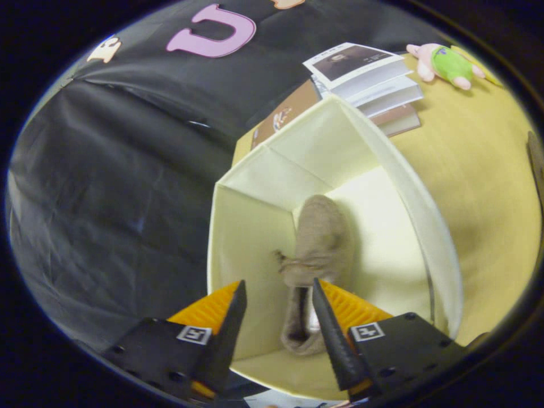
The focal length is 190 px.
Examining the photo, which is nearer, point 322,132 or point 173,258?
point 322,132

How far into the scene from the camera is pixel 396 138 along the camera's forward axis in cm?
24.1

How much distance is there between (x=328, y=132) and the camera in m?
0.184

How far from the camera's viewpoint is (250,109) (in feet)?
2.491

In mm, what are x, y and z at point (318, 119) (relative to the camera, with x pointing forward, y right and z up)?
(166, 46, 99)

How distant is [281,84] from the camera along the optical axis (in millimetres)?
634

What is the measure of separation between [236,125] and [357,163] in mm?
783

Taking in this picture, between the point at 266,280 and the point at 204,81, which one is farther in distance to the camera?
the point at 204,81

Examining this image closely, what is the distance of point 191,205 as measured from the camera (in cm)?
67.2

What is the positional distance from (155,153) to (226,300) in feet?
2.500

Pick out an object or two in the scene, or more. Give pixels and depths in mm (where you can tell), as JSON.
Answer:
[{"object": "small plush toy", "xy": [447, 65]}, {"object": "yellow table", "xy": [481, 187]}, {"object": "storage box", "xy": [249, 243], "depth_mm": 250}]

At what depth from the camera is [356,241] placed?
0.231 metres

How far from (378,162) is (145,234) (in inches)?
27.15

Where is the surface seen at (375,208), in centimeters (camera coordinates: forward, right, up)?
(22.6, 14.1, -0.5)

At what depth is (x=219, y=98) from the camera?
0.690 metres

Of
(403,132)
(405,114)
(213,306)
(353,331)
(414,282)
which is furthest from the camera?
(403,132)

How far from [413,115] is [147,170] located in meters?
0.810

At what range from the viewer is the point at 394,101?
0.197 metres
